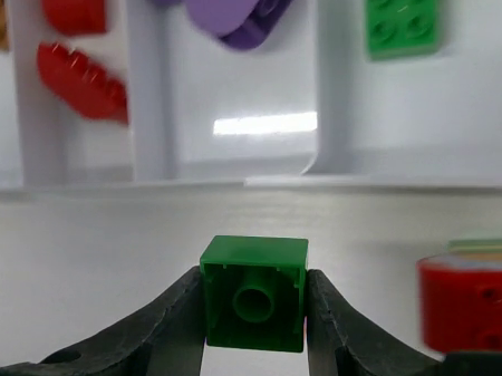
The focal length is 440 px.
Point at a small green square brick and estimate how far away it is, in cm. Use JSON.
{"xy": [254, 276], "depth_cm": 13.5}
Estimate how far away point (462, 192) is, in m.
0.220
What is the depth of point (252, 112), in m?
0.246
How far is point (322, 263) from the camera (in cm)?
24.6
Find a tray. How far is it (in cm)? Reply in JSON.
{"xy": [299, 109], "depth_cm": 23.7}
